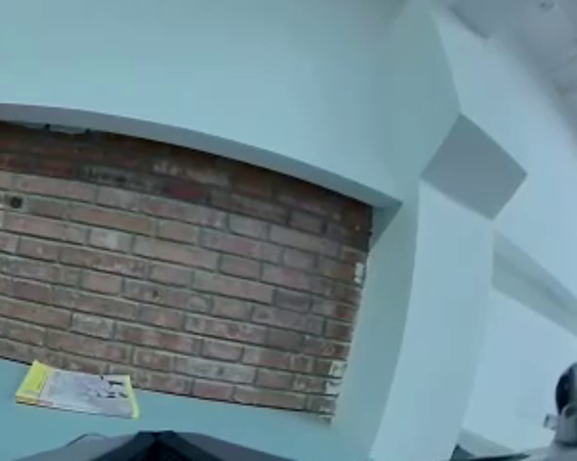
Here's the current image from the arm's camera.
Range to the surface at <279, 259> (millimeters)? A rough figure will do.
859mm

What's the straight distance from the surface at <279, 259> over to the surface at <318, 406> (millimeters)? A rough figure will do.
481mm

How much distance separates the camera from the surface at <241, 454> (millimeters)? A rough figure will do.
79mm

